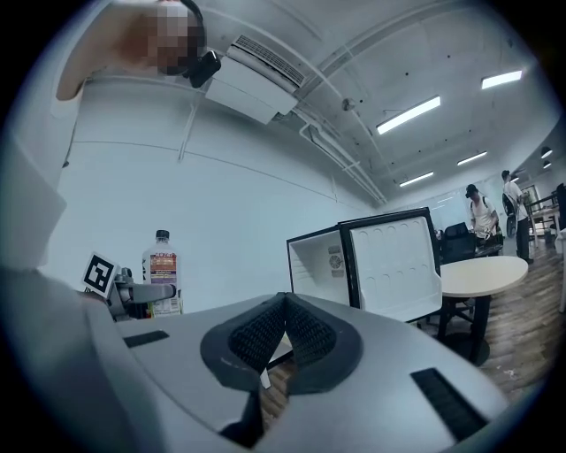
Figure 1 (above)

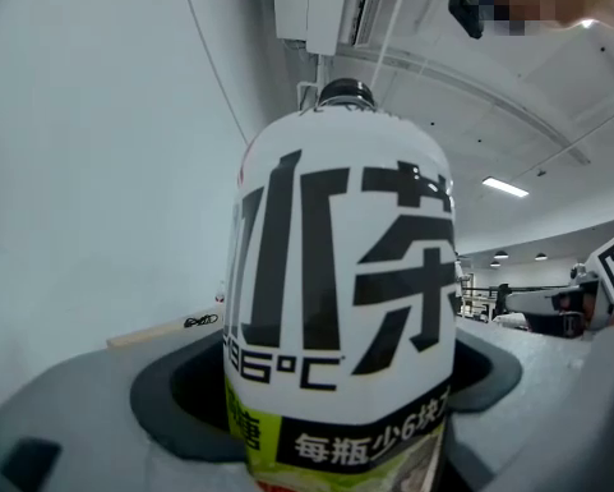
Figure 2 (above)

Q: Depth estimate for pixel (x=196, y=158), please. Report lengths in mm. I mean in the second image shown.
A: Roughly 1021 mm from the viewpoint.
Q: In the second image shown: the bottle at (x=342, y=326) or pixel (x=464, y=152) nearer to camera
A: The bottle at (x=342, y=326) is closer.
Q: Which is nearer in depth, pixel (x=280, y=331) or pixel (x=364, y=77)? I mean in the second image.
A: Pixel (x=280, y=331) is the nearer one.
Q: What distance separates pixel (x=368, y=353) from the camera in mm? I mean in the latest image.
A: The camera is 62 mm from pixel (x=368, y=353).
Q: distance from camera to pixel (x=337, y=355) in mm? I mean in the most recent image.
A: It's 64 mm away.
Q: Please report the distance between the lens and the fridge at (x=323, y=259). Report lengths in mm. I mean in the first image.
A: 852 mm.
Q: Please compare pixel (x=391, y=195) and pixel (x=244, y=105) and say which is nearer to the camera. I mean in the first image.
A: Pixel (x=244, y=105), it seems.
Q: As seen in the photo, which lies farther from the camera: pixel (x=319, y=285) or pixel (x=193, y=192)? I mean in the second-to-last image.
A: That's pixel (x=193, y=192).
